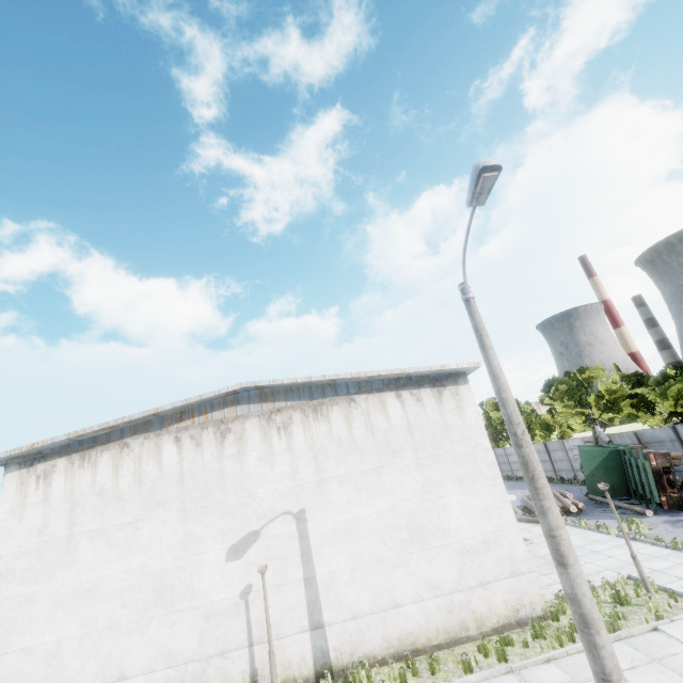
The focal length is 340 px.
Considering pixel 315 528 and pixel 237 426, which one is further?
pixel 237 426

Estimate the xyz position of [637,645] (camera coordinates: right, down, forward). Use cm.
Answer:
(737, 756, 850)

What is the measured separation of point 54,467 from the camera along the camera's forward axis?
11.5m

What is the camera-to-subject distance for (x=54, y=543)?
421 inches

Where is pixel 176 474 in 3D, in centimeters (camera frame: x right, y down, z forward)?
(-556, 448, 1152)

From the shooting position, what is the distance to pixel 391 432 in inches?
481

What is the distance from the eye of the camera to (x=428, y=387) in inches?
505

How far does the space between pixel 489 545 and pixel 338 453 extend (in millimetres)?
5653

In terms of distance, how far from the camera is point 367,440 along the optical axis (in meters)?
12.1

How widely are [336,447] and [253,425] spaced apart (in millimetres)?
3064

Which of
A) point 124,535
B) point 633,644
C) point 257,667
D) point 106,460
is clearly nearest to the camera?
point 633,644

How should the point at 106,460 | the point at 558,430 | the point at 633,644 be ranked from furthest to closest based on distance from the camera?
1. the point at 558,430
2. the point at 106,460
3. the point at 633,644

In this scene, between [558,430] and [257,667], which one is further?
[558,430]

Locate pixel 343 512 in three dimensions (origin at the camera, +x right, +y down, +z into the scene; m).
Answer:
(0.05, 5.65, 11.27)

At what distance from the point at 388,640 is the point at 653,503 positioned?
55.1ft

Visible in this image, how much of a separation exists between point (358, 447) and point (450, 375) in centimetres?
447

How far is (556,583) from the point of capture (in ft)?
41.6

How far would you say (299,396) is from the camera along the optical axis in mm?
12578

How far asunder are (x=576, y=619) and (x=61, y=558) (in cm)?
1370

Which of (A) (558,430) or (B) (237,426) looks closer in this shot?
(B) (237,426)

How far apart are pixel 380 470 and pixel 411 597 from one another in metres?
3.74

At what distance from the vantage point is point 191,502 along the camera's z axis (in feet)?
36.9

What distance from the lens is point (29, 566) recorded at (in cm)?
1048
